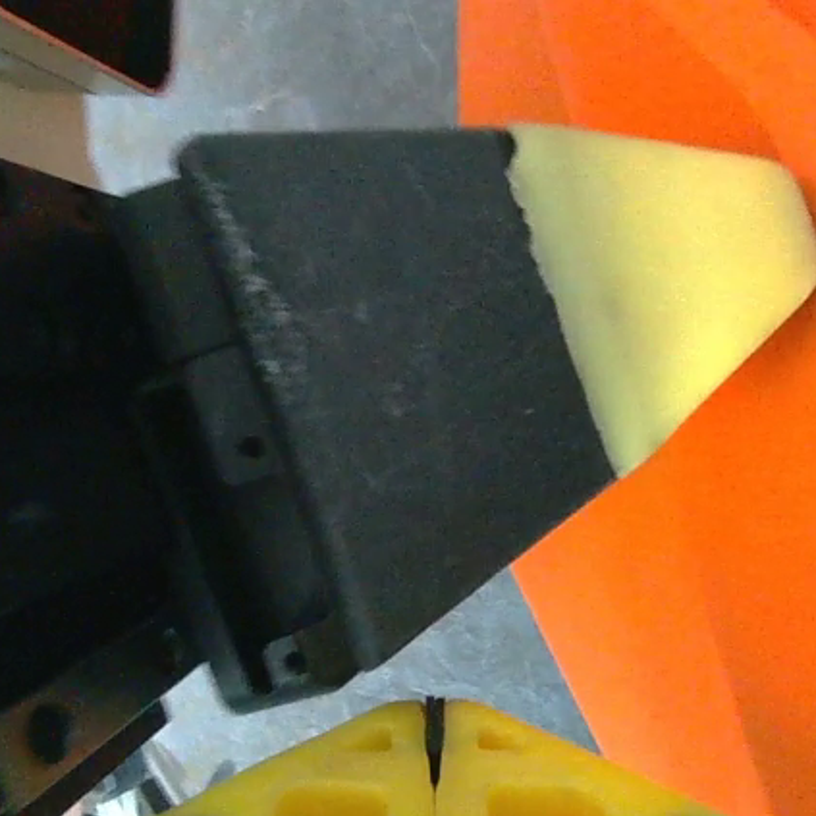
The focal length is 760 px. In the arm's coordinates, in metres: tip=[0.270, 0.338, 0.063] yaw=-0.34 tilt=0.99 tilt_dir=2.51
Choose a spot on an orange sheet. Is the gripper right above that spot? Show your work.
Orange sheet: pixel (680, 550)
Where the gripper would land: (678, 646)
Error right in the picture ≈ -0.001 m
Error up in the picture ≈ 0.015 m
Picture right, in the arm's axes = (cos(yaw), sin(yaw)) = (cos(-0.34), sin(-0.34)) = (0.943, -0.333)
Picture up, in the arm's axes = (-sin(yaw), cos(yaw)) = (0.333, 0.943)
Move = error right × picture right + error up × picture up = -0.001 × (0.943, -0.333) + 0.015 × (0.333, 0.943) = (0.004, 0.014) m
Goal = tip + move = (0.270, 0.338) + (0.004, 0.014) = (0.274, 0.352) m
Distance to move = √(0.004² + 0.014²) = 0.015 m
Lined up (within 0.02 m)? 0.015 < 0.02, so yes
